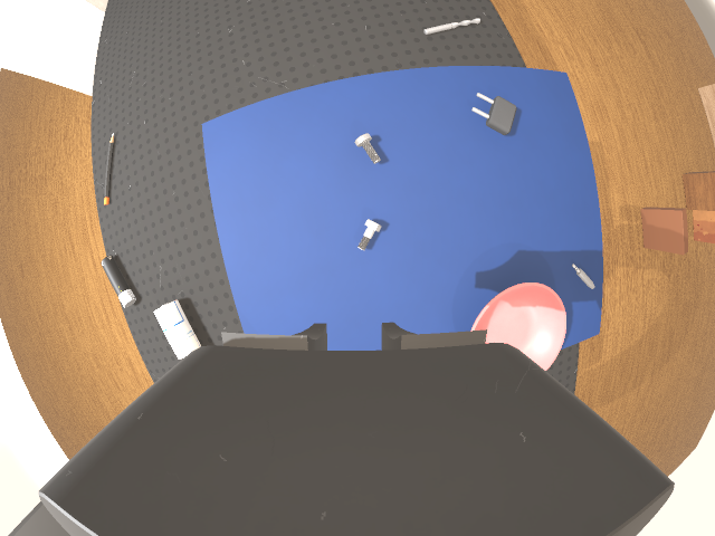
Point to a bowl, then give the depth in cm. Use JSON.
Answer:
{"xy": [526, 321], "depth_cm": 26.2}

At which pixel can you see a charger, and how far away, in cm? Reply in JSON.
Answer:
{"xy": [498, 114], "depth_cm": 21.8}

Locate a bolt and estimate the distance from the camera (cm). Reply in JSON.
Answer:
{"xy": [369, 233], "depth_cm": 24.8}

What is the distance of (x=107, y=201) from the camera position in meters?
0.259

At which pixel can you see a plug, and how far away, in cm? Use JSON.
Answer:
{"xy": [583, 277], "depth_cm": 24.7}

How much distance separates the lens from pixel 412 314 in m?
0.269

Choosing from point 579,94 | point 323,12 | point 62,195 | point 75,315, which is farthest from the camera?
point 75,315

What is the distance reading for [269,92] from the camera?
0.238 m

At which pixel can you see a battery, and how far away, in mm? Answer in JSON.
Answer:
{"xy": [177, 328], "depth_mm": 256}

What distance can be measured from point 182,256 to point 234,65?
22.3 centimetres

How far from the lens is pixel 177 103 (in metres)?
0.240

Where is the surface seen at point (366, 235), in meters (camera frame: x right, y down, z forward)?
(0.008, -0.029, 0.248)

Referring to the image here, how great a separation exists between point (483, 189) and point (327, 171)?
0.150 m

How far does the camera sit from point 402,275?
0.263m

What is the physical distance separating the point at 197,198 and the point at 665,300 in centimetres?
220.0

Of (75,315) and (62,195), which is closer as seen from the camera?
(62,195)

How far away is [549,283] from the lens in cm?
25.8

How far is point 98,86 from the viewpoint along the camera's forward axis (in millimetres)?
233

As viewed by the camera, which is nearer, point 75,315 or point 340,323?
point 340,323

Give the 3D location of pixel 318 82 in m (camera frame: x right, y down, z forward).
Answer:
(-0.038, -0.185, 0.235)

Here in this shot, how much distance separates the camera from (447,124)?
0.236 meters

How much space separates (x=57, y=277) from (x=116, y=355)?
753 mm
